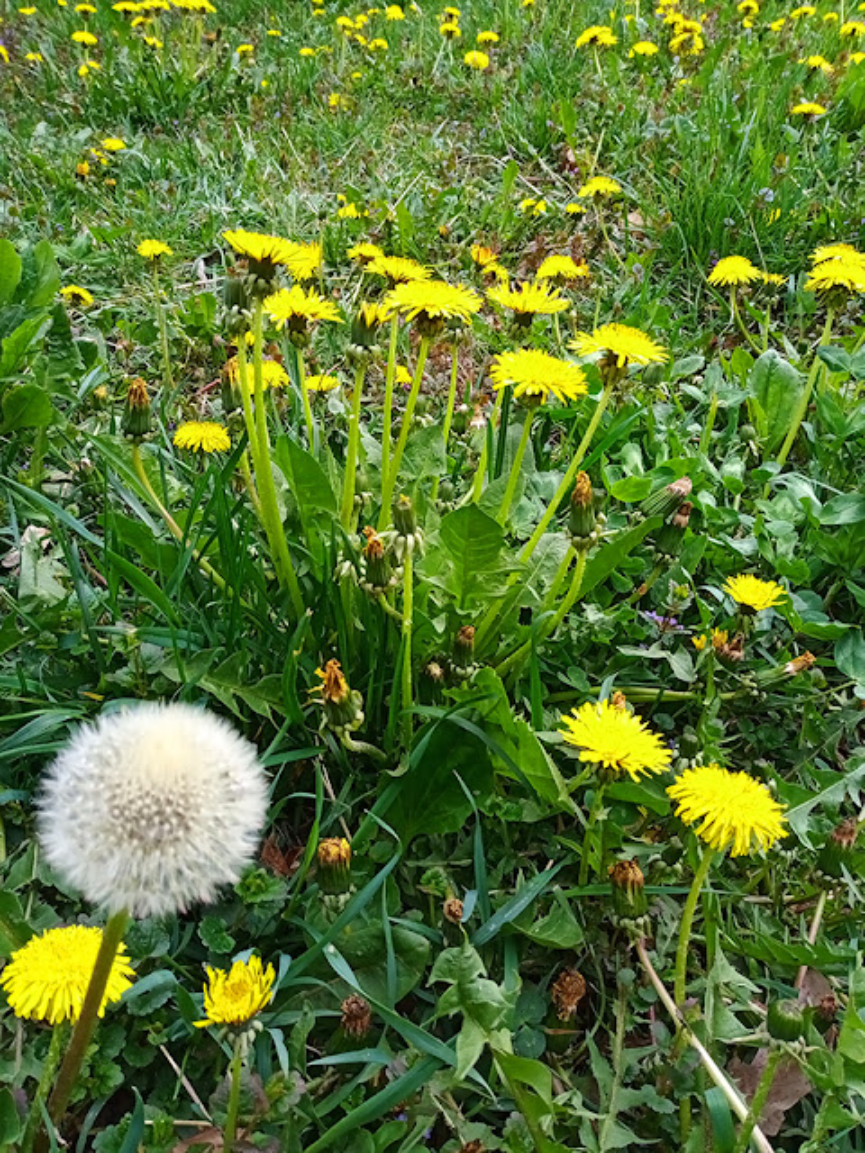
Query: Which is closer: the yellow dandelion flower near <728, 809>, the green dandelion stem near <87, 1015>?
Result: The green dandelion stem
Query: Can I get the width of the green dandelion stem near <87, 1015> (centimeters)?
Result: 0.4 centimeters
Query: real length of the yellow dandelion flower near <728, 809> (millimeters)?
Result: 35 millimeters
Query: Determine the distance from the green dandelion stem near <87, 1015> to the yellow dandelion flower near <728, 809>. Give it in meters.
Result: 0.182 meters
